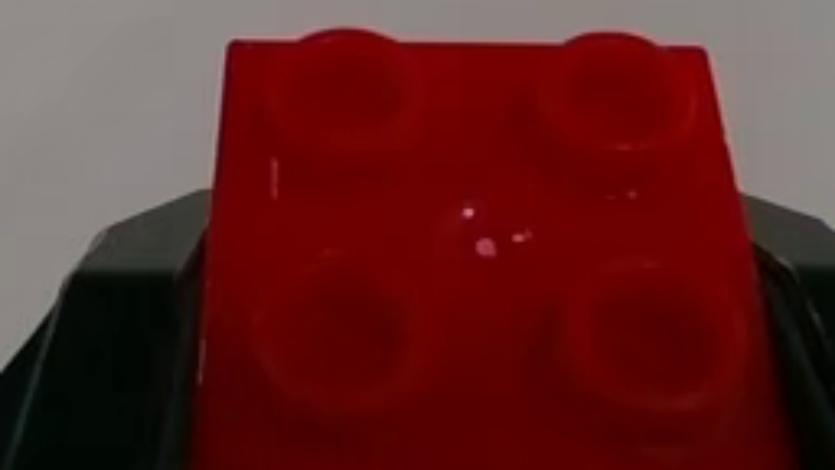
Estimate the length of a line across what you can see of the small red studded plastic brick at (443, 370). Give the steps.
Physical span ≈ 3.1 cm
Endpoints: (200, 370), (768, 370)
Span in the image = 768 - 200 = 568 px
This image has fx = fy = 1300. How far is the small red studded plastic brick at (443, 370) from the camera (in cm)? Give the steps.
Depth = focal length · physical span / span in the image = 1300 · 3.1 / 568 = 7.1 cm
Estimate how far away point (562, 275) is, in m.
0.07
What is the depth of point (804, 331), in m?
0.07
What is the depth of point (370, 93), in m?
0.08
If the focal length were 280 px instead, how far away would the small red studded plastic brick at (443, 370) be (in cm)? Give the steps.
Depth = focal length · physical span / span in the image = 280 · 3.1 / 568 = 1.5 cm
